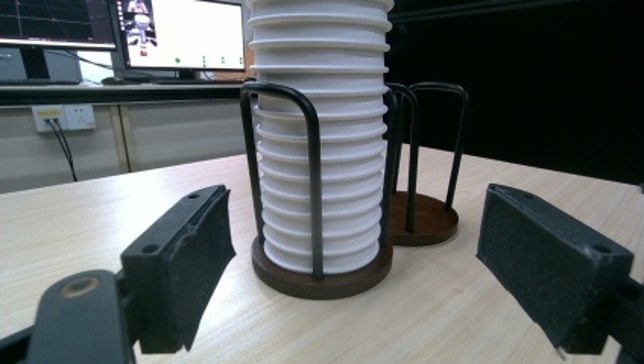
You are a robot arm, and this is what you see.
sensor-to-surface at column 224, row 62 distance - 1791 mm
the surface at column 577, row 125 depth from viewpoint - 619 mm
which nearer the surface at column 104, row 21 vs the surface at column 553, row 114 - the surface at column 553, row 114
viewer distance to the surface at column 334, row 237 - 206 mm
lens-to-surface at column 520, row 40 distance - 682 mm
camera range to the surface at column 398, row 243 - 275 mm
